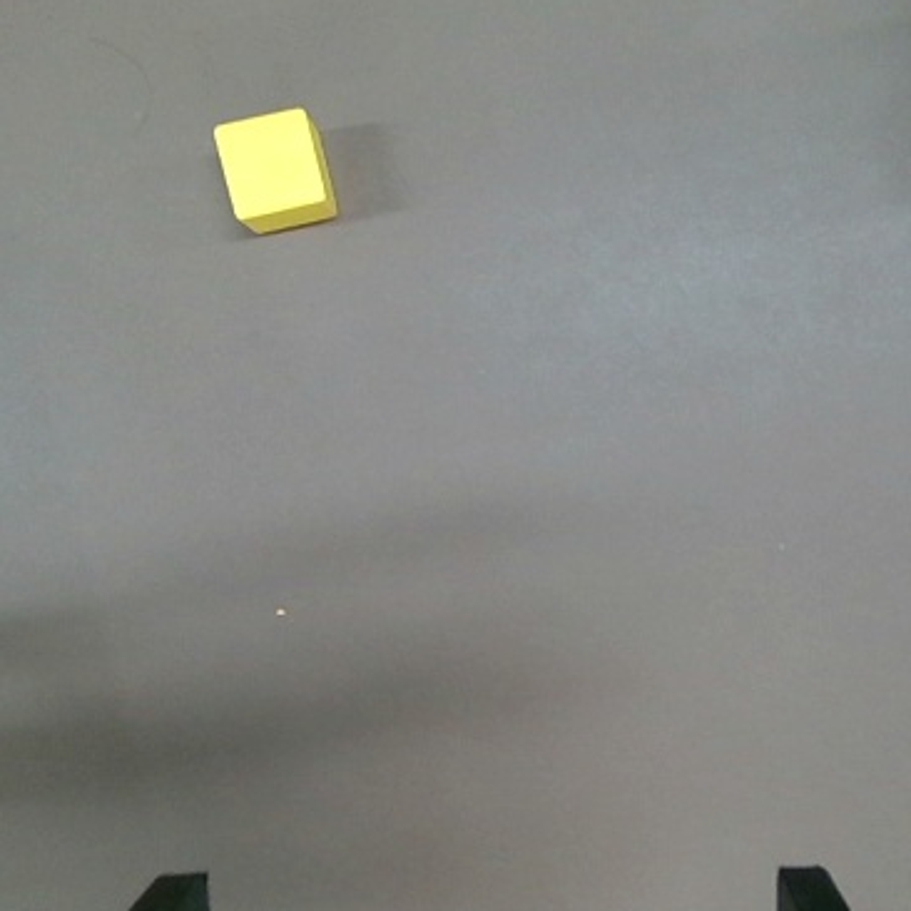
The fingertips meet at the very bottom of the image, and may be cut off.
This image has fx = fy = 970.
Q1. Please state the horizontal and vertical adjustment that aligns the gripper's axis with the yellow block at (x=272, y=160). (in inches) Use a full sentence.
A1. Pointing the fingers straight at the yellow block at (x=272, y=160) calls for a shift of 5.3 inches left and 8.5 inches up.

Q2. how much further does the gripper need to advance to be level with the yellow block at (x=272, y=160)
(in inches) Use a full sentence.
A2. The fingertips would draw even with the yellow block at (x=272, y=160) after a forward move of 14.5 inches.

